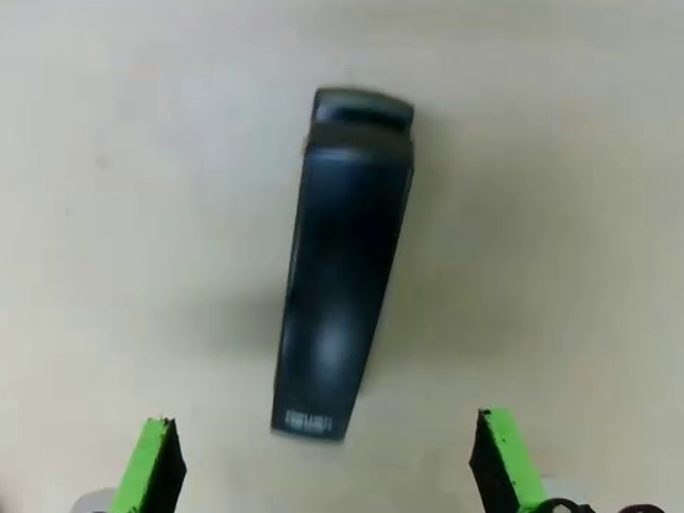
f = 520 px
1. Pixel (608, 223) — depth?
18.4 centimetres
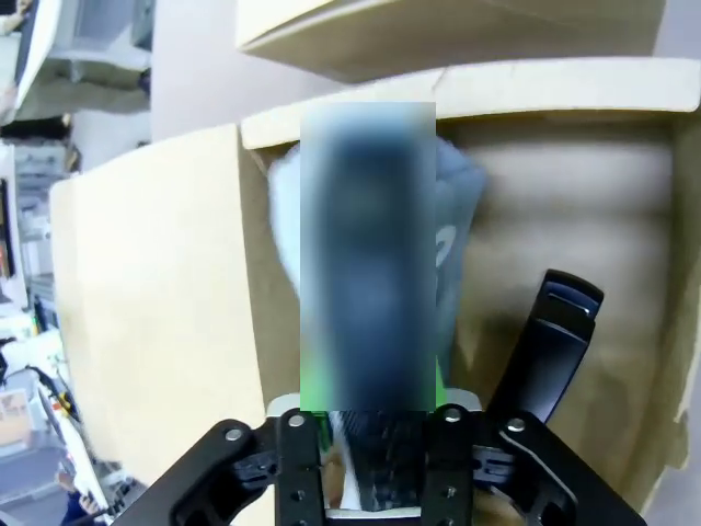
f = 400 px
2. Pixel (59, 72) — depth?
97.3 centimetres
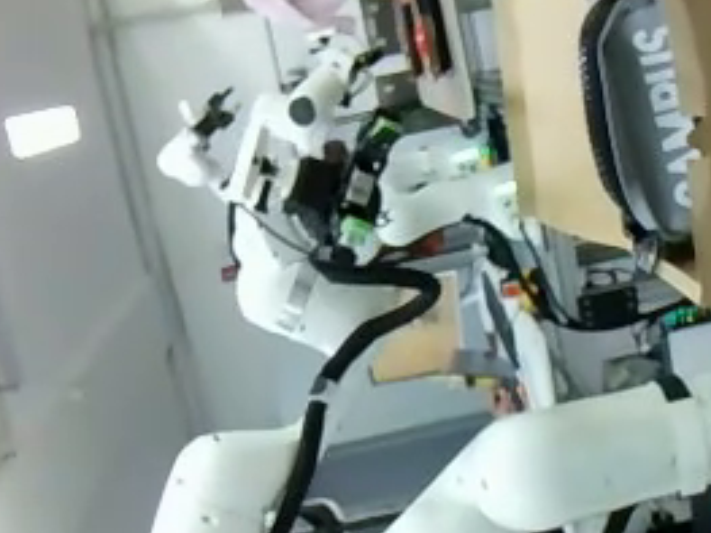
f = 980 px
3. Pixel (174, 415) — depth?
557.8 centimetres
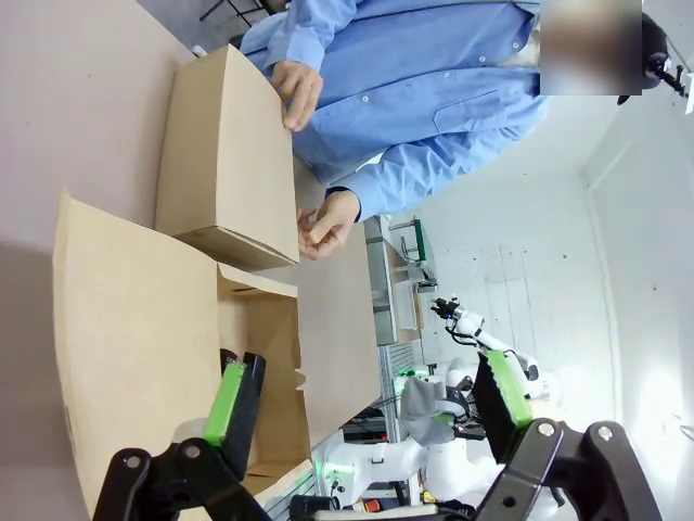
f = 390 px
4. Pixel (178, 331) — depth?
26.8 centimetres
